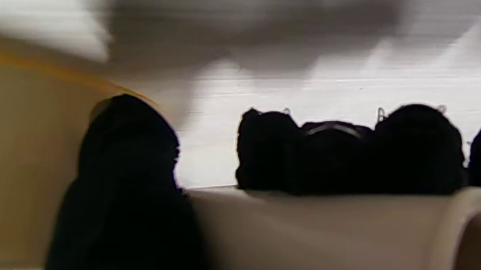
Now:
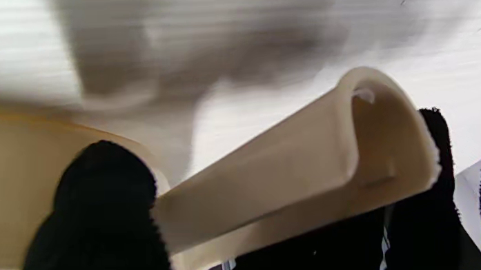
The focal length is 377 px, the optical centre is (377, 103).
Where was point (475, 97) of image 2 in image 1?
out of view
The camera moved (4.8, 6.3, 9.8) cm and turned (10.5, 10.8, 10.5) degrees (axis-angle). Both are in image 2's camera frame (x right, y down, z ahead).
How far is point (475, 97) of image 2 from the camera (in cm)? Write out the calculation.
Match in image 1: out of view, so can't triangulate
Estimated depth ≈ 23.3 cm
